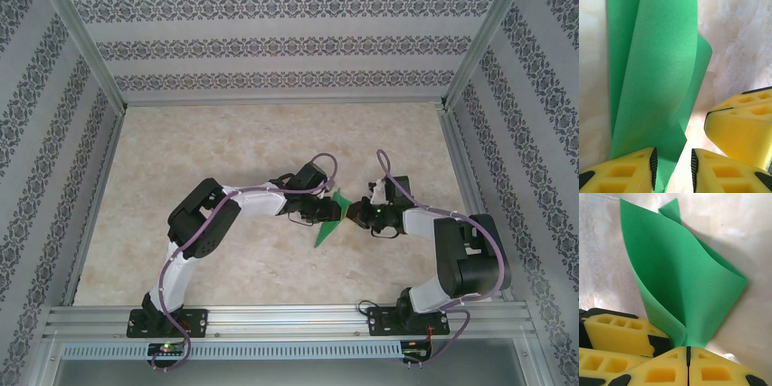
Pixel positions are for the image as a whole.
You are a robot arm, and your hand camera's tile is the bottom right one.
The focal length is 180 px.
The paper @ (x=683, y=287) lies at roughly 10.0 cm from the camera.
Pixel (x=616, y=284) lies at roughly 19.2 cm from the camera.
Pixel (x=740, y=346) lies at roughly 8.7 cm from the camera.
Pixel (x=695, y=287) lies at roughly 9.5 cm from the camera.
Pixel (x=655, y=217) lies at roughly 10.3 cm from the camera.
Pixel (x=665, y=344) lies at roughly 12.6 cm from the camera.
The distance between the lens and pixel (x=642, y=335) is 12.6 cm.
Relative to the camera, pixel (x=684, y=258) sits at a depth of 9.5 cm.
